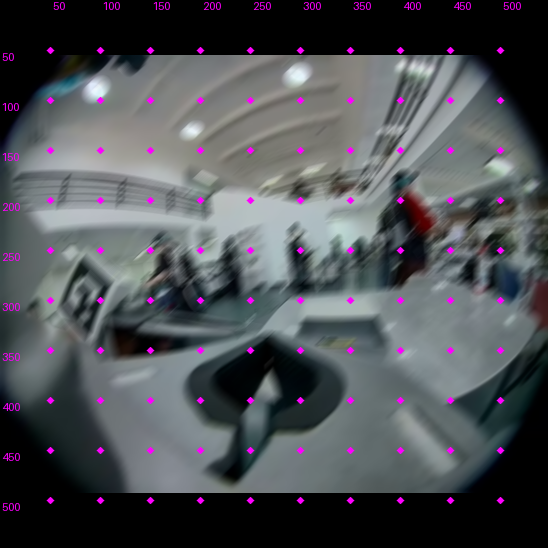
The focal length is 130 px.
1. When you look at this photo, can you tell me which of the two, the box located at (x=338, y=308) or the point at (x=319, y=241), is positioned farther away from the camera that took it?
the point at (x=319, y=241)
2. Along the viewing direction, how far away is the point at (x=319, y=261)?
325 centimetres
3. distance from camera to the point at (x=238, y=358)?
7 centimetres
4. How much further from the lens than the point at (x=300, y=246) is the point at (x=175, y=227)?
67 centimetres
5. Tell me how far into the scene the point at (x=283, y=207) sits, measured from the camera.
333 centimetres
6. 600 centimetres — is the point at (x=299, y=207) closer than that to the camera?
yes
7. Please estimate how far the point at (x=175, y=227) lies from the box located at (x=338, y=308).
455 centimetres
